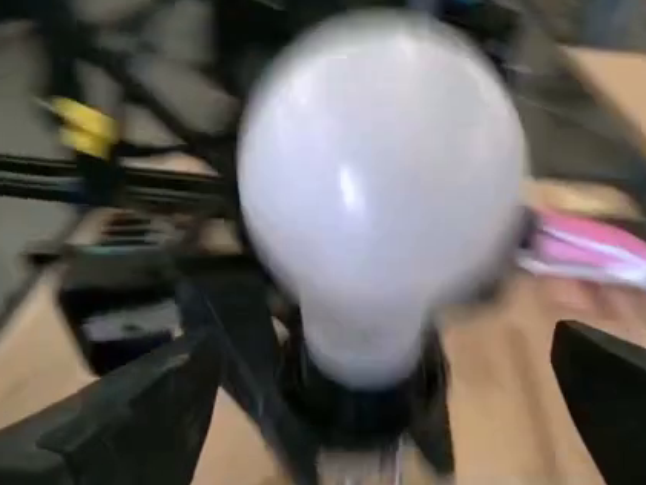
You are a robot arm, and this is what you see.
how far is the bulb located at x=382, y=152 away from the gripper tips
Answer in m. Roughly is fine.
0.04 meters

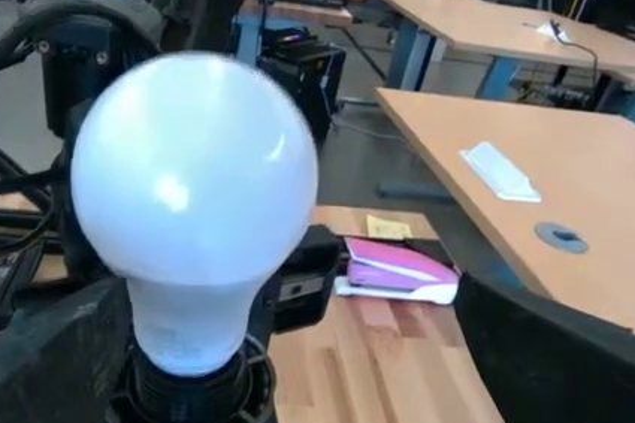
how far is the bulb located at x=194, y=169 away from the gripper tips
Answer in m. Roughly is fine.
0.04 meters

